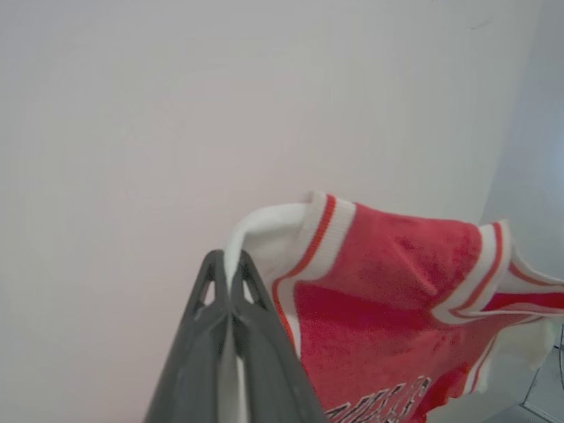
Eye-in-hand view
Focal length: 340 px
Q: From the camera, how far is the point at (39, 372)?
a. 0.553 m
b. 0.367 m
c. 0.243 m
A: c
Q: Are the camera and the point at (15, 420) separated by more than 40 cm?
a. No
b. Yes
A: a
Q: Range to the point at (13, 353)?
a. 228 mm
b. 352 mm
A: a
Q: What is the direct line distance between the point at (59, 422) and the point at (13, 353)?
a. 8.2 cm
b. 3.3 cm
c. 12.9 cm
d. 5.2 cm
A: a
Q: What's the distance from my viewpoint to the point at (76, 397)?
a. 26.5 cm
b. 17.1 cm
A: a
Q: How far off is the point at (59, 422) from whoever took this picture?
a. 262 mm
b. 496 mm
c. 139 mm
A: a
